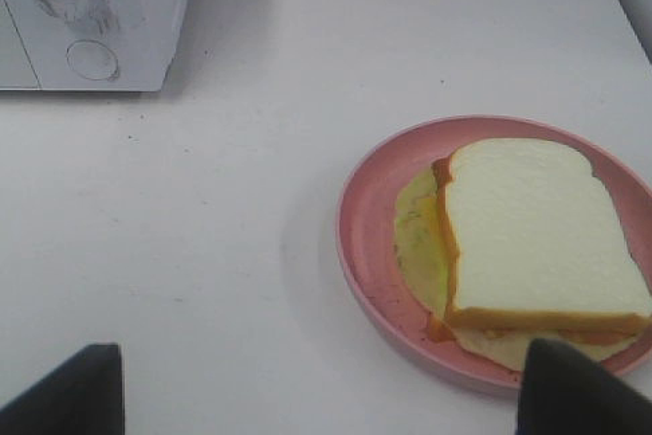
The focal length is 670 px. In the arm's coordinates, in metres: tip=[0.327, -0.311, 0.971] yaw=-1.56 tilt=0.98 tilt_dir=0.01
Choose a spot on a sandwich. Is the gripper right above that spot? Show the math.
Sandwich: pixel (537, 235)
Where the gripper would land: below the picture
Offset right in the picture ≈ 0.131 m
Offset up in the picture ≈ 0.168 m
Picture right, in the arm's axes = (cos(yaw), sin(yaw)) = (cos(-1.56), sin(-1.56)) = (0.011, -1.000)
Picture up, in the arm's axes = (-sin(yaw), cos(yaw)) = (1.000, 0.011)
Move = offset right × picture right + offset up × picture up = 0.131 × (0.011, -1.000) + 0.168 × (1.000, 0.011) = (0.169, -0.129) m
Goal = tip + move = (0.327, -0.311) + (0.169, -0.129) = (0.496, -0.440) m
Length of the move = √(0.169² + (-0.129)²) = 0.213 m
Lined up (within 0.02 m)? 0.213 ≥ 0.02, so no
